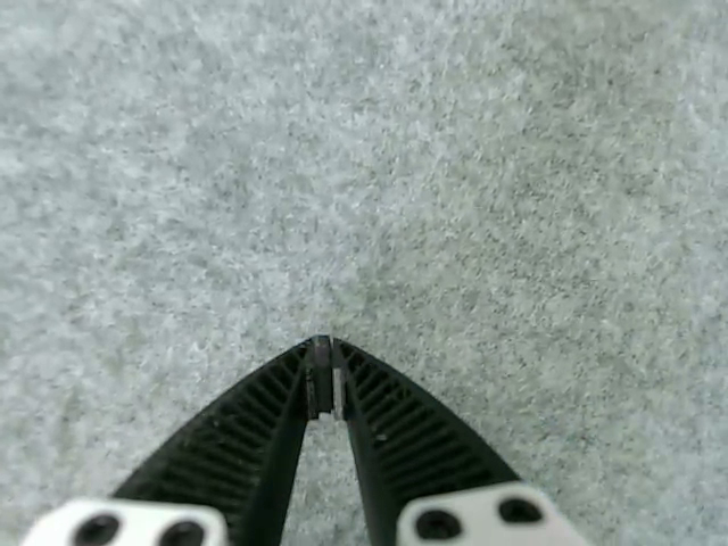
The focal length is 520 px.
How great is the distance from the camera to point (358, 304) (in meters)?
0.138

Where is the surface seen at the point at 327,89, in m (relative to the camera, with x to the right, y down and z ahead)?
(-0.006, -0.045, 0.132)

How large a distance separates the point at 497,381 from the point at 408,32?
9.7 centimetres

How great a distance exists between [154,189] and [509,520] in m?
0.105

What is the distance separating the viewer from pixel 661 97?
0.144 metres

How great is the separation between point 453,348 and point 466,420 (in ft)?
0.069

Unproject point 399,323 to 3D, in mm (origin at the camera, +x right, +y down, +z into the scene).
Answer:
(13, 16, 140)

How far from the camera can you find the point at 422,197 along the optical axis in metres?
0.137

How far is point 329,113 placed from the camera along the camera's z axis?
0.434 ft

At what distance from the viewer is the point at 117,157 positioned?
127mm

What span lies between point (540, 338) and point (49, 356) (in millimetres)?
129

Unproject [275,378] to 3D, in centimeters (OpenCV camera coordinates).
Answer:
(-1.7, 2.4, 11.3)

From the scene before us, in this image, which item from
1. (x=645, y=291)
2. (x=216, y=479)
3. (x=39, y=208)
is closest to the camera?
(x=216, y=479)

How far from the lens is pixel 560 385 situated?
14.8cm

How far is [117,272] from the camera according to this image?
12.9cm

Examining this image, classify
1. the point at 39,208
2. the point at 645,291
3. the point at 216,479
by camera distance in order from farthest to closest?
the point at 645,291 > the point at 39,208 > the point at 216,479

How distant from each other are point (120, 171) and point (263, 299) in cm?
4.7

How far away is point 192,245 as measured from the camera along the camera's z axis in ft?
0.430

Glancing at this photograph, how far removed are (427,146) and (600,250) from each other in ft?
0.188

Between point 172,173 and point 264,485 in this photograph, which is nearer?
point 264,485

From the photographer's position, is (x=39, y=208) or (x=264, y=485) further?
(x=39, y=208)

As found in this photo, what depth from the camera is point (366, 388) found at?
0.109 m
